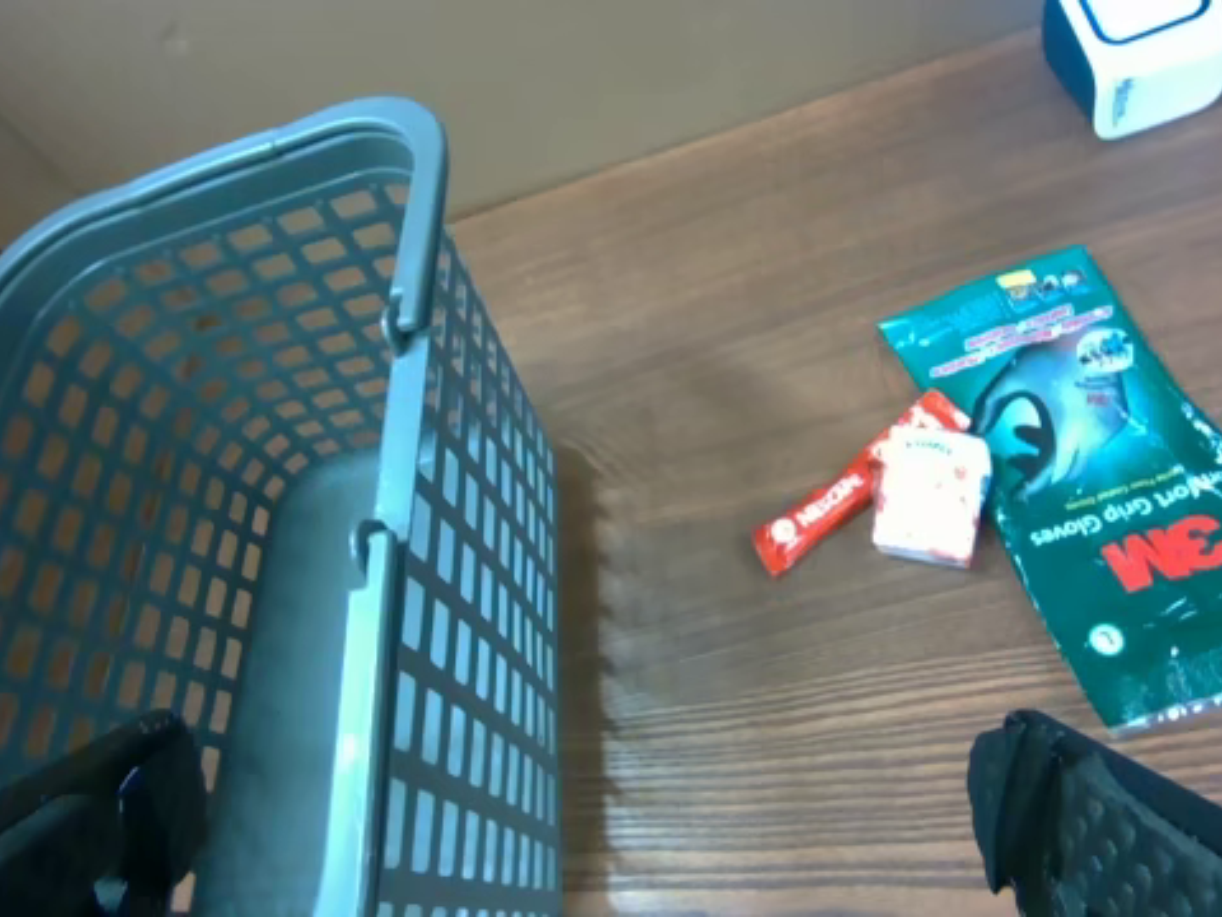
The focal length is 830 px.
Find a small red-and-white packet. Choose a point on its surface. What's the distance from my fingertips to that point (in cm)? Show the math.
Where the fingertips would meet: at (592, 754), depth ≈ 9.5 cm
Small red-and-white packet: at (935, 475), depth ≈ 47.7 cm
Ahead = object depth - fingertip depth = 47.7 - 9.5 = 38.2 cm
Right of the fingertips ≈ 19.5 cm
Down from the fingertips ≈ -2.6 cm
Distance = √(ahead² + right² + down²) = √(38.2² + 19.5² + (-2.6)²) = 43.0 cm
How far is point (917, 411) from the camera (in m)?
0.521
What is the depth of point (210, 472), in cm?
60.4
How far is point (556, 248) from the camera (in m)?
0.736
